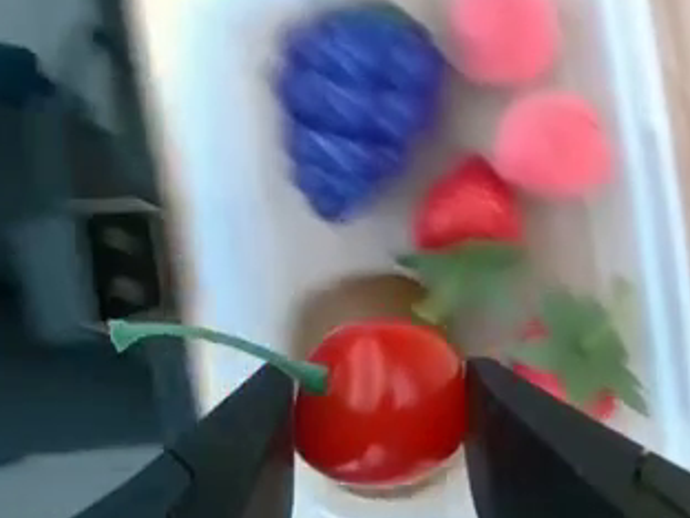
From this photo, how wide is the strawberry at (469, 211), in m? 0.025 m.
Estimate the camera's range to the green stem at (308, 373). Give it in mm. 103 mm.
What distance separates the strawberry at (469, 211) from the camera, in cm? 19.4 cm.
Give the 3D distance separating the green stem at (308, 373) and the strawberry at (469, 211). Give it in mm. 105 mm.
